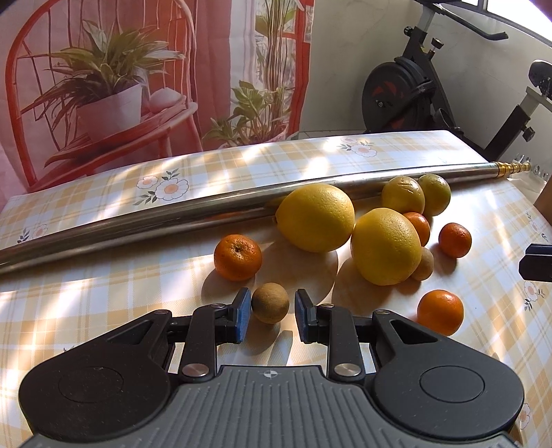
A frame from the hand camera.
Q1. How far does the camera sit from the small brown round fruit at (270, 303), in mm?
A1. 145

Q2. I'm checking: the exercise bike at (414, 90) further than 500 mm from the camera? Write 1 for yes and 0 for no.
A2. 1

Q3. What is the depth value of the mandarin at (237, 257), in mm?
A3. 177

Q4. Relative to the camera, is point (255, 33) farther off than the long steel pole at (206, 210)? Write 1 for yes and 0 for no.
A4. 1

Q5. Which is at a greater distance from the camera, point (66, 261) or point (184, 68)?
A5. point (184, 68)

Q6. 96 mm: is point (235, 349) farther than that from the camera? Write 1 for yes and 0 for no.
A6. 1

